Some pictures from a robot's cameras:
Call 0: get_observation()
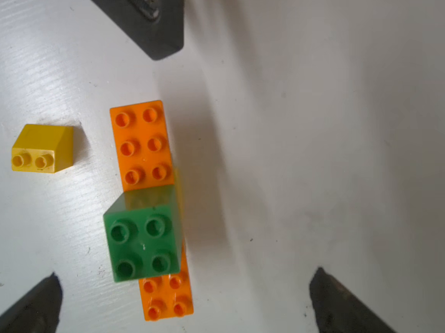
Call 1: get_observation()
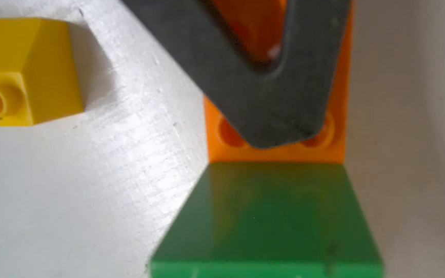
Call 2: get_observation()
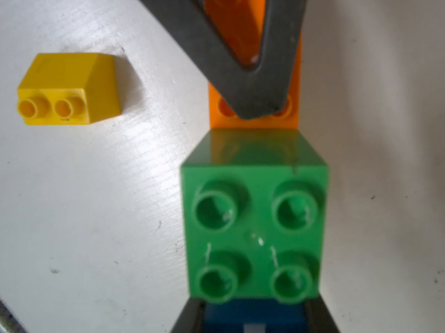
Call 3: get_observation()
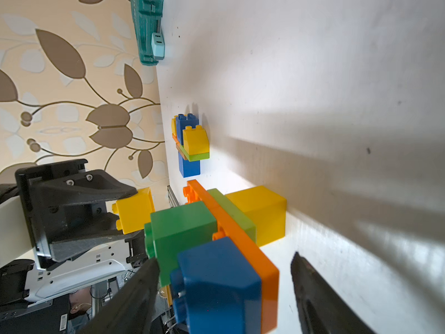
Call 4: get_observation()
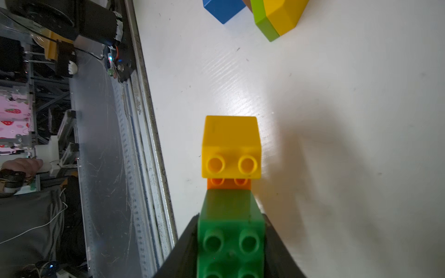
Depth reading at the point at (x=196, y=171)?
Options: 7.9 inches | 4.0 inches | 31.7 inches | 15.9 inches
7.9 inches
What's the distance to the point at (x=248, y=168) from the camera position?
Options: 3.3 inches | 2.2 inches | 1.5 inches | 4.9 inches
3.3 inches
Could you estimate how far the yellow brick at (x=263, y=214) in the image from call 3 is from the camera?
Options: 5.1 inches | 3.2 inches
5.1 inches
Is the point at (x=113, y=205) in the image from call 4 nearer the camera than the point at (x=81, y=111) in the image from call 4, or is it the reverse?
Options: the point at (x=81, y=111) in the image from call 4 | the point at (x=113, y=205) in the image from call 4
the point at (x=113, y=205) in the image from call 4
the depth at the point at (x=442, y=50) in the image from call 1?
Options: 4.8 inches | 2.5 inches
4.8 inches
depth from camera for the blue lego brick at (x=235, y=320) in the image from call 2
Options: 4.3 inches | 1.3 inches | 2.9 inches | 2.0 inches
2.9 inches
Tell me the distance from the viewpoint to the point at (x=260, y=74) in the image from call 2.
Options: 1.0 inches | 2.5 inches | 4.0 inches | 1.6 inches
2.5 inches
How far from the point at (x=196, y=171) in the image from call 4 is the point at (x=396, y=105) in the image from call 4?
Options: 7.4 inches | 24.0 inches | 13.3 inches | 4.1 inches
7.4 inches
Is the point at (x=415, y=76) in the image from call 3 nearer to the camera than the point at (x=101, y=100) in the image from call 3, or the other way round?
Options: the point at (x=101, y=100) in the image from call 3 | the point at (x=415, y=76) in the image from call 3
the point at (x=415, y=76) in the image from call 3
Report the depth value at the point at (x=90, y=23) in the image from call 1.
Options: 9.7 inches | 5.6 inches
5.6 inches
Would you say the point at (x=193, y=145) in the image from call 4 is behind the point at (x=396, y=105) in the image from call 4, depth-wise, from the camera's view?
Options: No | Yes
Yes
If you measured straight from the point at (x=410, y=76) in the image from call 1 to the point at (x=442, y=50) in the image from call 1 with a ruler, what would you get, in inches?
0.5 inches
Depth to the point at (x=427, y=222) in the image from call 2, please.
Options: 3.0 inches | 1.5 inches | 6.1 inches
6.1 inches
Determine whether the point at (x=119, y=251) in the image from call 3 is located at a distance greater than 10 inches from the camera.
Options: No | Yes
Yes
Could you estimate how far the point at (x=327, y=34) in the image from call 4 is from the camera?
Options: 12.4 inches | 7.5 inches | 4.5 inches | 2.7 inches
4.5 inches
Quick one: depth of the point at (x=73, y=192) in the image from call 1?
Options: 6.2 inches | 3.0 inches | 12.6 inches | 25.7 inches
6.2 inches
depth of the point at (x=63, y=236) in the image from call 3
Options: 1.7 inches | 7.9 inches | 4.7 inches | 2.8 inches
7.9 inches
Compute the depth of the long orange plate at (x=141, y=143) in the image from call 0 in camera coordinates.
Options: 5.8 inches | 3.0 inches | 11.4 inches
5.8 inches
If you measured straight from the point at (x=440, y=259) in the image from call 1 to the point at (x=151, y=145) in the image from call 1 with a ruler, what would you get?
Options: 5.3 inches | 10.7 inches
5.3 inches
